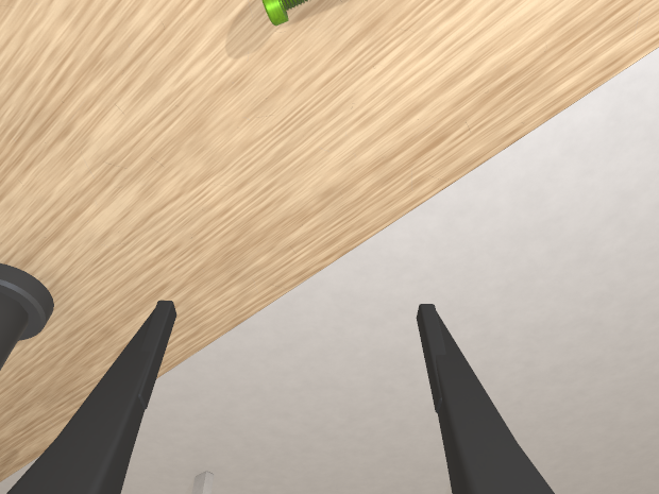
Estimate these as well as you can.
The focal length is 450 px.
### Exercise: find the lateral displacement from the fingertips to the spot at pixel column 135, row 77.
0.122 meters left to line up with the spot at pixel column 135, row 77.

### Tell me which way, left or right, the TCP should go for the spot at pixel column 29, row 184.
The spot at pixel column 29, row 184? left.

### how far till the fingertips are even with the spot at pixel column 135, row 77
About 0.211 meters.

### What distance separates the spot at pixel column 29, row 184 from the camera?
The depth is 0.364 meters.

